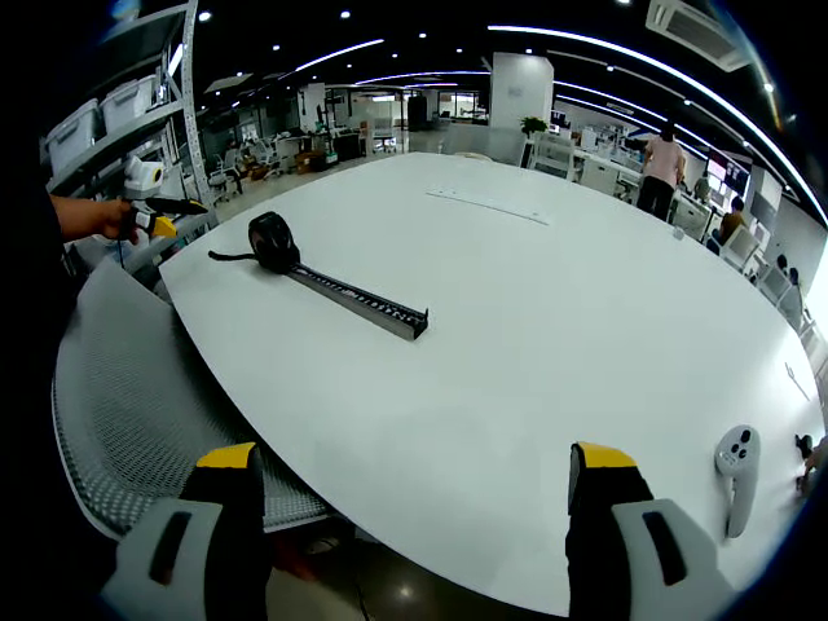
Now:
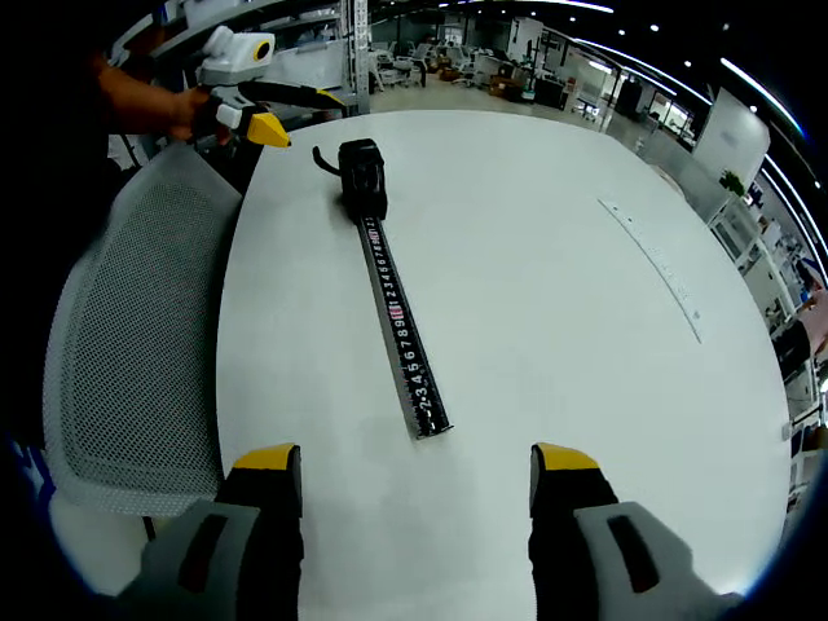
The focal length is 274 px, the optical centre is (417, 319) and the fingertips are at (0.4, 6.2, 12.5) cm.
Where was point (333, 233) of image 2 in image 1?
[268, 285]
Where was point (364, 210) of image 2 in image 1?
[286, 262]
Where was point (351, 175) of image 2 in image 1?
[269, 238]
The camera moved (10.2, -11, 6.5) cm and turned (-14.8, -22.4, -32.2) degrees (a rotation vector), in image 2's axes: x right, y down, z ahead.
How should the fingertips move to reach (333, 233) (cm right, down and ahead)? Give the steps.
Match in image 1: (268, 285)
Lens distortion: too large to triangulate
Depth ≈ 29.5 cm
Right of the camera ≈ -9.8 cm
Down from the camera ≈ -9.9 cm
From the fingertips = (right, down, depth) - fingertips = (-9.8, -9.9, 29.5) - (0.4, 6.2, 12.5) = (-10.2, -16.1, 17.0) cm
Between the fingers? no
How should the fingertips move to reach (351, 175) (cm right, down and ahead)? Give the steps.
Match in image 1: (269, 238)
Lens distortion: too large to triangulate
Depth ≈ 26.0 cm
Right of the camera ≈ -7.2 cm
Down from the camera ≈ -15.5 cm
From the fingertips = (right, down, depth) - fingertips = (-7.2, -15.5, 26.0) - (0.4, 6.2, 12.5) = (-7.6, -21.7, 13.5) cm
Between the fingers? no
